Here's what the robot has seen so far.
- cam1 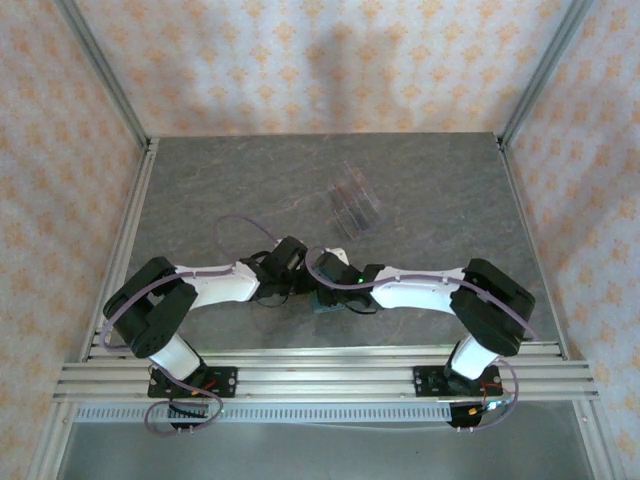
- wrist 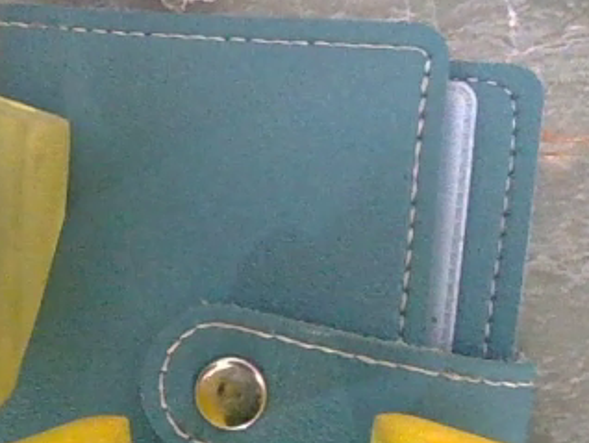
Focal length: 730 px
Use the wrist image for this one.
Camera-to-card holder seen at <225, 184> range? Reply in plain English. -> It's 10.1 centimeters away.
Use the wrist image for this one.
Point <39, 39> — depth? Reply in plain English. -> It's about 10.7 centimeters away.
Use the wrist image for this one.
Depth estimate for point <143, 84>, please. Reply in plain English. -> Maybe 10.3 centimeters.
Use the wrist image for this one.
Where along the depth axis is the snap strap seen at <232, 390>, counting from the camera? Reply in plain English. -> It's 9.7 centimeters away.
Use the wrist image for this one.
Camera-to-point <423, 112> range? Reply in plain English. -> Roughly 9.9 centimeters.
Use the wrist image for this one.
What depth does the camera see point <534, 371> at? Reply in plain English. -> Roughly 9.9 centimeters.
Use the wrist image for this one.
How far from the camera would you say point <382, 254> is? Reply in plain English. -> Roughly 9.9 centimeters from the viewpoint.
